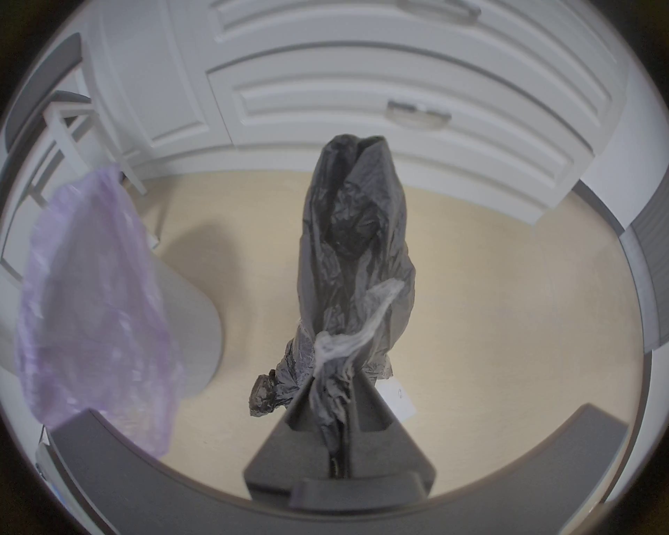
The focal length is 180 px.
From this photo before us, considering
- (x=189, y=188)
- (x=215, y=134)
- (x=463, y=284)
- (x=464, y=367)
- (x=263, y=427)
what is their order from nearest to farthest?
(x=263, y=427) < (x=464, y=367) < (x=463, y=284) < (x=215, y=134) < (x=189, y=188)

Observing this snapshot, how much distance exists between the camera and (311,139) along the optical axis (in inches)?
12.63

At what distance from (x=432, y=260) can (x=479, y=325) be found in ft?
0.44

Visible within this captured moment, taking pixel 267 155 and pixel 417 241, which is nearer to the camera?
pixel 417 241

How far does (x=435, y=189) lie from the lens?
0.36 meters

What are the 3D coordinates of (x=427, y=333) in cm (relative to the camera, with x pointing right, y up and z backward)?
(13.2, -9.3, -23.2)

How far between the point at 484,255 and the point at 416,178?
211 millimetres

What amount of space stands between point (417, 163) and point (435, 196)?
89mm

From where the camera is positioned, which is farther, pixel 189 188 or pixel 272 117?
pixel 189 188

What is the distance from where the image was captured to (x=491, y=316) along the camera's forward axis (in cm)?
23.5

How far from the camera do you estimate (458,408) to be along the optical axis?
17.9 centimetres

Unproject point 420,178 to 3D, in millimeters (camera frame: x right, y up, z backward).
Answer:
(184, 193, -342)

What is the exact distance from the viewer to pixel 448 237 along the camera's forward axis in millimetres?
305

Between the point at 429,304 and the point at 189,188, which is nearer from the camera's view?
the point at 429,304

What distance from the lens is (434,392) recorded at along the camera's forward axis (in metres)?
0.19

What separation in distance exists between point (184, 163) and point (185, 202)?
188mm

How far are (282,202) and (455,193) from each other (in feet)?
1.26

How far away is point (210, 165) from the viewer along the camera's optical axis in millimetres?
426

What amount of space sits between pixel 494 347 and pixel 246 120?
62.6 cm

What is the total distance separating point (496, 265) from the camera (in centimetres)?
27.6

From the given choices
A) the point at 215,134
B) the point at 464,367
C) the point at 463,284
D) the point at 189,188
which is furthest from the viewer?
the point at 189,188

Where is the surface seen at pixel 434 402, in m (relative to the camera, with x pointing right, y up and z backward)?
(0.134, -0.180, -0.188)

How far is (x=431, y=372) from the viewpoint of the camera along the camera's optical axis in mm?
207
